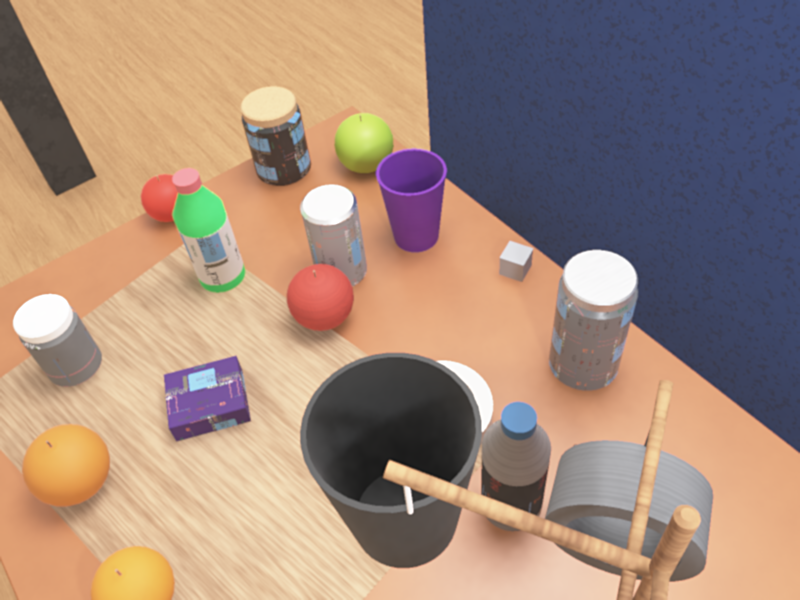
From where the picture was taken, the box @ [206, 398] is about 84 centimetres away.
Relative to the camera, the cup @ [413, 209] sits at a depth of 92 centimetres.
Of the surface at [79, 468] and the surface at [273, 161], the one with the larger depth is the surface at [273, 161].
